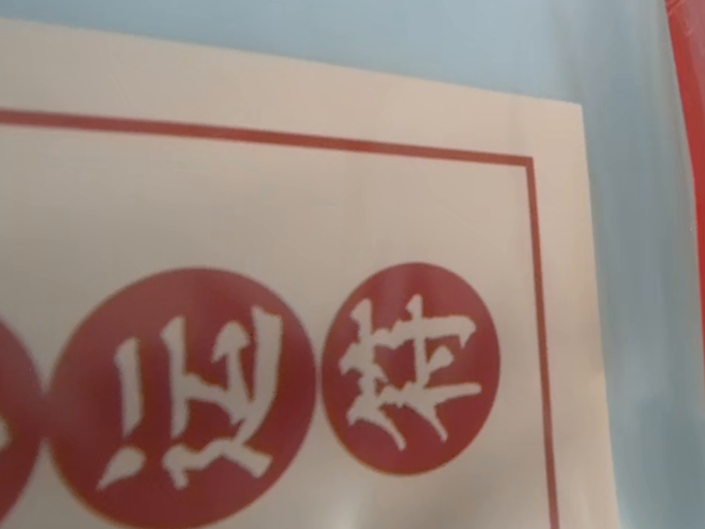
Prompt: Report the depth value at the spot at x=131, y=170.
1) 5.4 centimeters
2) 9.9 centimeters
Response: 2

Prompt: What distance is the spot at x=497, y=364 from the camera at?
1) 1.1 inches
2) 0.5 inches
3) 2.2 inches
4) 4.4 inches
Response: 4

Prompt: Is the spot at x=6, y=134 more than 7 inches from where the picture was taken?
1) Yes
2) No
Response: 2

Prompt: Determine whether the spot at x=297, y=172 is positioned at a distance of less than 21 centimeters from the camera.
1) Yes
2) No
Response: 1

